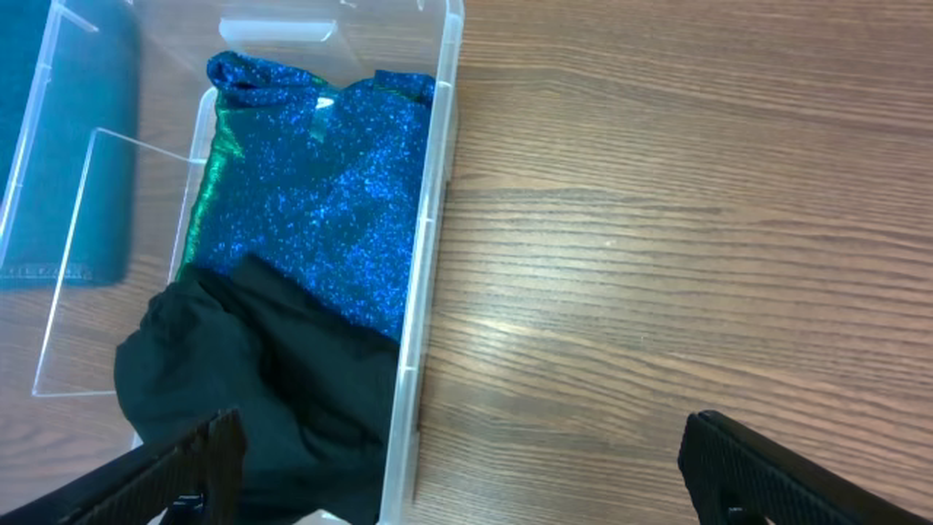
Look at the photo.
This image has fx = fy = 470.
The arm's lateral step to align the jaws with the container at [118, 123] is 276 millimetres to the left.
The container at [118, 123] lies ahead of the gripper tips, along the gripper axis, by 312 millimetres.
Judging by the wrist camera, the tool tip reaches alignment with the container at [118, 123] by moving up.
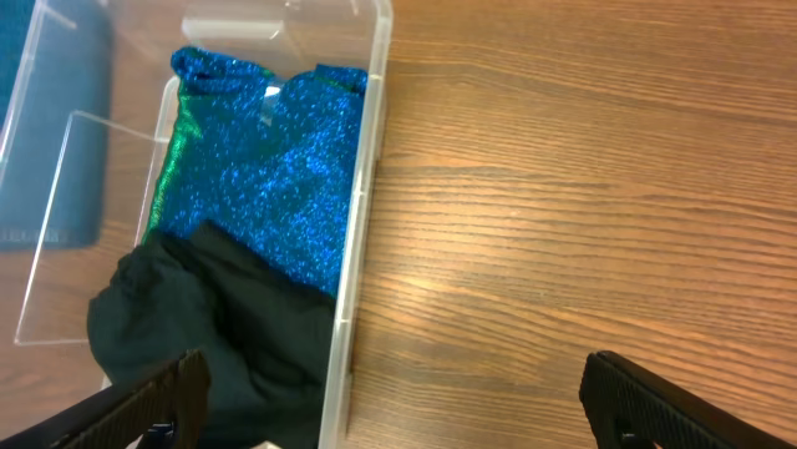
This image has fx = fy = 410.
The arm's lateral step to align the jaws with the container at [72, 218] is 321 millimetres to the left.
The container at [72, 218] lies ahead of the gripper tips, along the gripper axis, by 287 millimetres.
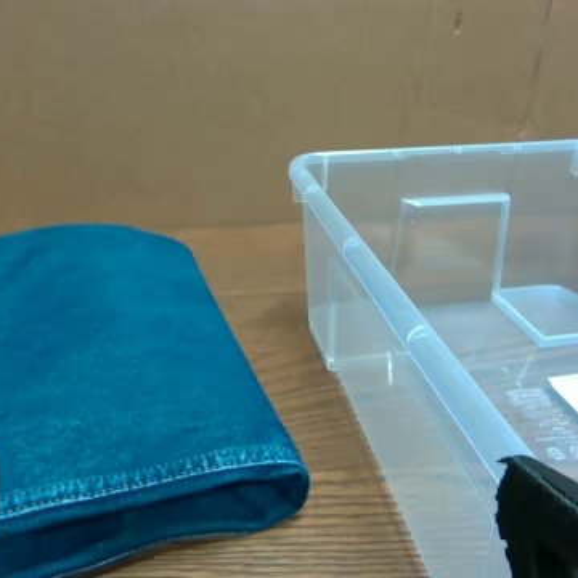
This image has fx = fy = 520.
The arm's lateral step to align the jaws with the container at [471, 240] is 183 millimetres to the right.
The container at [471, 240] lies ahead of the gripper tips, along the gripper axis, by 329 millimetres.
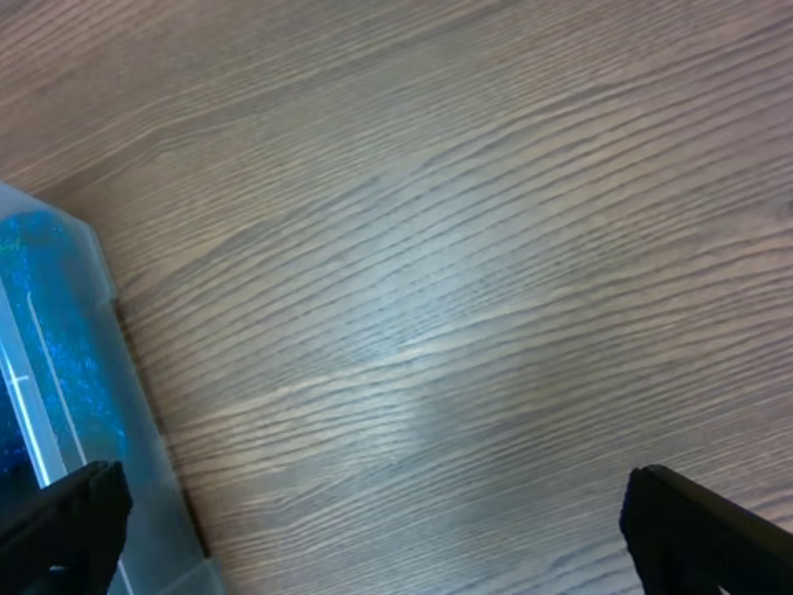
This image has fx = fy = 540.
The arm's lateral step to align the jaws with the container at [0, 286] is 200 millimetres to the left.
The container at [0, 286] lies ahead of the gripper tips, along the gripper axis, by 185 millimetres.
